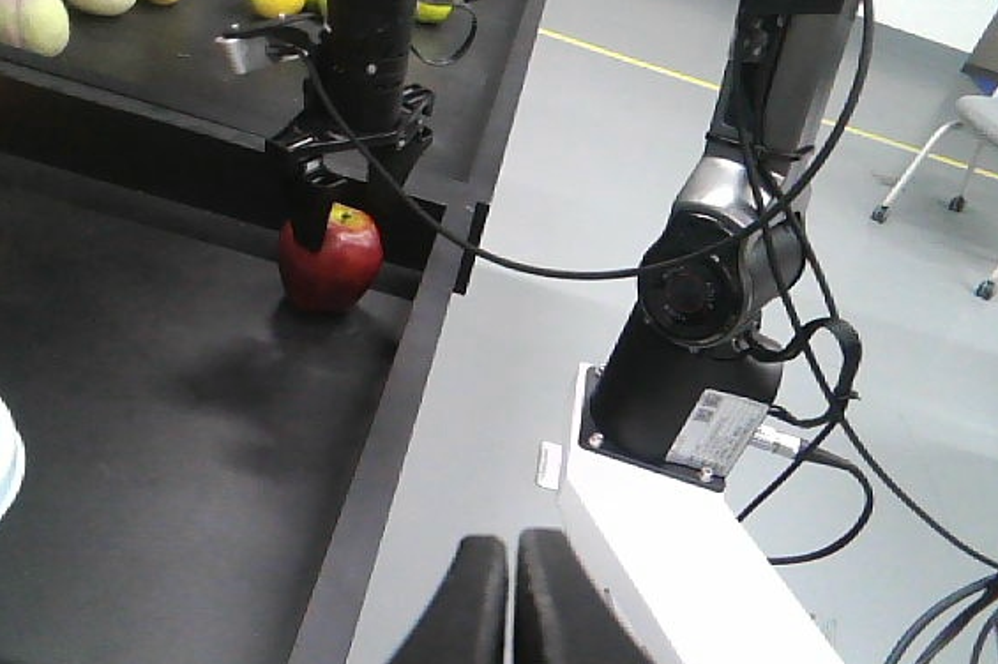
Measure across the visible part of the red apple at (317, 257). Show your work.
True size ≈ 7.5 cm
Edges: (279, 257), (382, 257)
Apparent size = 382 - 279 = 103 px
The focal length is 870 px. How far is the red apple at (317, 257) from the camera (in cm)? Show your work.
Distance from the camera = focal length · true size / apparent size = 870 · 7.5 / 103 = 63.3 cm
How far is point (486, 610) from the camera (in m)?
0.09
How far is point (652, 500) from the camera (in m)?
0.49
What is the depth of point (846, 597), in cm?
164.4
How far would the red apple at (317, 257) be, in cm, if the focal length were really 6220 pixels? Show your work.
Distance from the camera = focal length · true size / apparent size = 6220 · 7.5 / 103 = 452.9 cm
